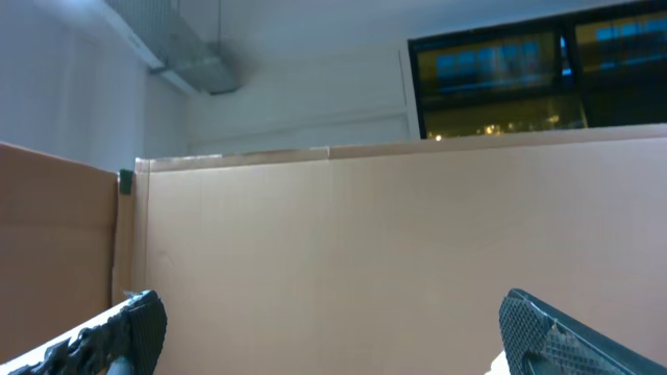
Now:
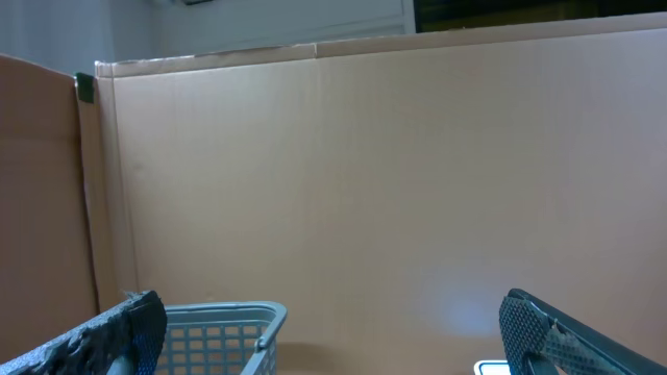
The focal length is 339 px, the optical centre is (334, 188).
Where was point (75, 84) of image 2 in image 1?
[118, 180]
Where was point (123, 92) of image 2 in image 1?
[157, 185]
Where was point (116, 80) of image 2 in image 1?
[151, 174]
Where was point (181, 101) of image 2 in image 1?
[207, 194]
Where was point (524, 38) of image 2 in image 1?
[512, 144]
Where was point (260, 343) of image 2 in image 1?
out of view
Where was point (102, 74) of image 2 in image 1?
[141, 169]
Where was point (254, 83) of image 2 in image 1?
[273, 180]
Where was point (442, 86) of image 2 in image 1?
[441, 185]
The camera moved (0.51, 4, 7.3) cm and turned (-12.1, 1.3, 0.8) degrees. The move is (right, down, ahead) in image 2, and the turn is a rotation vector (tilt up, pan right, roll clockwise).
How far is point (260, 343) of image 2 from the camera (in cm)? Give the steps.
Match in image 1: out of view, so can't triangulate
Depth by eye ≈ 48.3 cm
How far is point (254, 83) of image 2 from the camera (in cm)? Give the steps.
Match in image 1: (273, 180)
Lens distortion: small
With the camera's turn undone = (273, 180) rotated by (12.1, -1.3, -0.8) degrees = (263, 108)
Parallax in y = 108 − 83 = 25 px
Pixels from centre = 108 − 188 = -80 px
Depth = (focal length × move down − pixels from centre × move ahead) ÷ parallax = (339 × 4 − (-80) × 7.3) ÷ 25 = (1356 − (-584)) ÷ 25 = 1940 ÷ 25 = 77.6 cm
